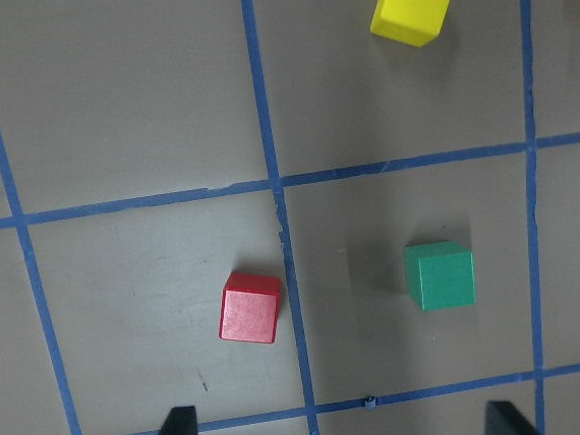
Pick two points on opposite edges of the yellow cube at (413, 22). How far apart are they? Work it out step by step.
True span ≈ 5.7 cm
Endpoints: (371, 22), (442, 22)
Span in pixels = 442 - 371 = 71 px
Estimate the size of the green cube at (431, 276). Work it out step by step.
True span ≈ 5.9 cm
Endpoints: (408, 279), (474, 271)
Span in pixels = √((474 - 408)² + (279 - 271)²) = 66 px
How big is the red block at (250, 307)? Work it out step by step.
True span ≈ 6.2 cm
Endpoints: (247, 340), (253, 275)
Span in pixels = √((253 - 247)² + (340 - 275)²) = 65 px
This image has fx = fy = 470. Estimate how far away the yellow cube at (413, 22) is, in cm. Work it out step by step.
Distance from the camera = focal length × true span / span in pixels = 470 × 5.7 / 71 = 37.7 cm
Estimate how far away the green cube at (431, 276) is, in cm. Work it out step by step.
Distance from the camera = focal length × true span / span in pixels = 470 × 5.9 / 66 = 42.0 cm
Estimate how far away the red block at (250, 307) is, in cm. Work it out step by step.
Distance from the camera = focal length × true span / span in pixels = 470 × 6.2 / 65 = 44.8 cm
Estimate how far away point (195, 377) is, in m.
0.476
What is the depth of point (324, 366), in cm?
47.9
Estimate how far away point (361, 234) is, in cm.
45.2
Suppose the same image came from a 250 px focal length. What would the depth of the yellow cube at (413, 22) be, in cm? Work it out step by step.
Distance from the camera = focal length × true span / span in pixels = 250 × 5.7 / 71 = 20.1 cm
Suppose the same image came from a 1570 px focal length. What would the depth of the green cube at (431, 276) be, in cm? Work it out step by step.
Distance from the camera = focal length × true span / span in pixels = 1570 × 5.9 / 66 = 140.3 cm
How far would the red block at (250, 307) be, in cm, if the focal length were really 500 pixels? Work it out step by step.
Distance from the camera = focal length × true span / span in pixels = 500 × 6.2 / 65 = 47.7 cm
